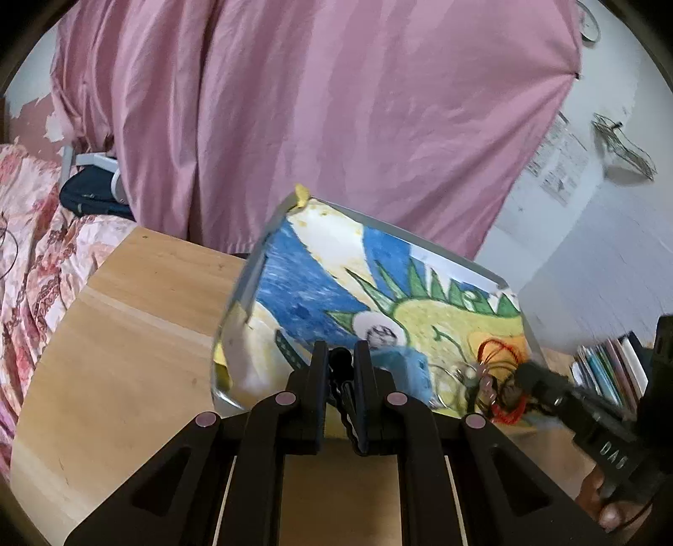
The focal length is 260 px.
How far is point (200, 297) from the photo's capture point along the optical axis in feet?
0.60

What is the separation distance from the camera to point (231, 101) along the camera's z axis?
0.48m

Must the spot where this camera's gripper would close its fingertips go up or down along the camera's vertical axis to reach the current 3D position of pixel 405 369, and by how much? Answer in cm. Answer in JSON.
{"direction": "down", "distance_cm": 2.0}

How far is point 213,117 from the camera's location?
0.47 m

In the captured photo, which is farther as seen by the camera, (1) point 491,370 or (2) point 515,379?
(1) point 491,370

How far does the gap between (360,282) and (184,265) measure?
17.2cm

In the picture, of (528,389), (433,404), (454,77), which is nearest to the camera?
(528,389)

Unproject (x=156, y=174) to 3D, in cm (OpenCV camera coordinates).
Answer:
(-41.9, -25.3, 45.0)

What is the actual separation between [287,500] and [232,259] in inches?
7.93

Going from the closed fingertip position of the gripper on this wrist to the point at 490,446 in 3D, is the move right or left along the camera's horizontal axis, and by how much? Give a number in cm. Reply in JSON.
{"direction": "right", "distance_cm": 4.3}

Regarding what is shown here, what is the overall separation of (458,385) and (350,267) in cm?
16.6

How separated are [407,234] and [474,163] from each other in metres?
0.50

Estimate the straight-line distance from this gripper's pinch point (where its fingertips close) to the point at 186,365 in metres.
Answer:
0.10

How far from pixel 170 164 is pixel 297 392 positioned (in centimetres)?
64.6

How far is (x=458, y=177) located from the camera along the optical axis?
64.7 cm

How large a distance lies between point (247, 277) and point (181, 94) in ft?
1.81

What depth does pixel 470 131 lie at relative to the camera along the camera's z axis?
1.802 ft

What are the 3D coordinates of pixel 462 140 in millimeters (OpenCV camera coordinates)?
(342, -395, 570)

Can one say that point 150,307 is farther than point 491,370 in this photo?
No

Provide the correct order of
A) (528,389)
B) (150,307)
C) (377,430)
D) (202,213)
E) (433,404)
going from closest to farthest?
(377,430) < (528,389) < (150,307) < (433,404) < (202,213)

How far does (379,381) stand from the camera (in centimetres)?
9.0

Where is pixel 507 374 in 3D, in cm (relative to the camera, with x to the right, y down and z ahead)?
(17.3, 9.2, 21.1)

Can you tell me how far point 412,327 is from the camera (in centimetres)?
24.6

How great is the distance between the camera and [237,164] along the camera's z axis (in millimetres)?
632

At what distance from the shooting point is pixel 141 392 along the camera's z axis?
116 millimetres

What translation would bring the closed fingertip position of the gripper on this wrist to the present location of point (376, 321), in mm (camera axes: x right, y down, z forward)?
(35, 0, 104)

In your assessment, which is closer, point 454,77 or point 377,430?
point 377,430
